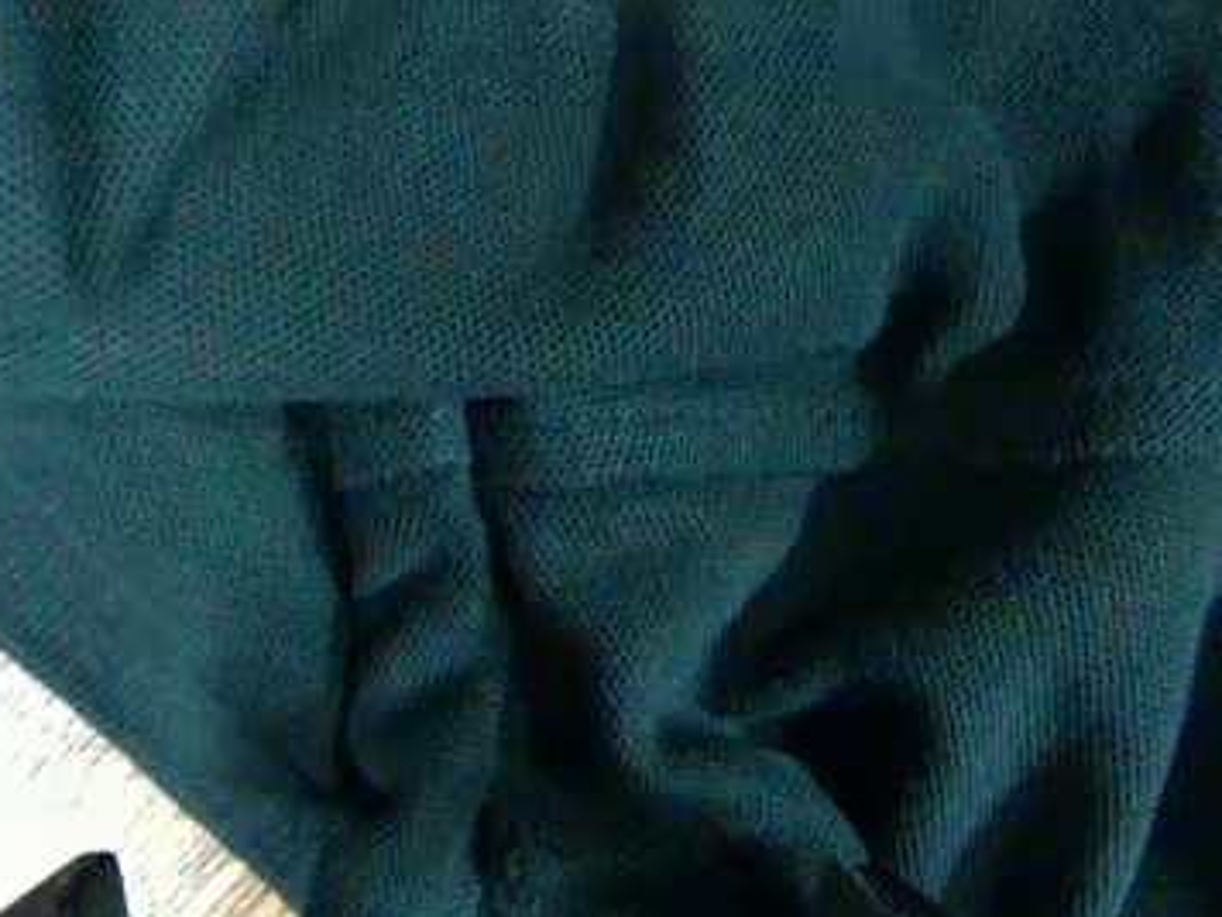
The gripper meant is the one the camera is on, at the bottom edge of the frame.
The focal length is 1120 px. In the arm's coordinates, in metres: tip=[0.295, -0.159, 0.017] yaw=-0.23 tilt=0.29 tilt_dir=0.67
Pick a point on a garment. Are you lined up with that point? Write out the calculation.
Garment: pixel (725, 386)
Spot straight below the gripper: (470, 834)
Error right in the picture ≈ 0.024 m
Error up in the picture ≈ 0.043 m
Picture right, in the arm's axes = (cos(yaw), sin(yaw)) = (cos(-0.23), sin(-0.23)) = (0.974, -0.228)
Picture up, in the arm's axes = (-sin(yaw), cos(yaw)) = (0.228, 0.974)
Move = error right · picture right + error up · picture up = 0.024 · (0.974, -0.228) + 0.043 · (0.228, 0.974) = (0.033, 0.036) m
New position = tip + move = (0.295, -0.159) + (0.033, 0.036) = (0.328, -0.123) m
Length of the move = √(0.033² + 0.036²) = 0.049 m
Lined up (within 0.02 m)? 0.049 ≥ 0.02, so no
